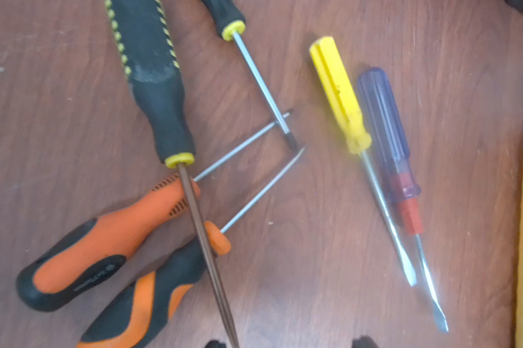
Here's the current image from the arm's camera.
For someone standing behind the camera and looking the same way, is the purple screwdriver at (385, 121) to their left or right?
Right.
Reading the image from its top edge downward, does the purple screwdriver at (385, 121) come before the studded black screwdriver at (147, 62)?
No.
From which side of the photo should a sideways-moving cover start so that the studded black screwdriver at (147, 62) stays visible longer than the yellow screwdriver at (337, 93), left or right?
Right.
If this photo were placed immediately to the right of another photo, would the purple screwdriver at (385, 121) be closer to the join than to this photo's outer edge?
No.
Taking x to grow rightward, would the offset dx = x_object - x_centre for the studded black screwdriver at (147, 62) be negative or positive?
Negative.
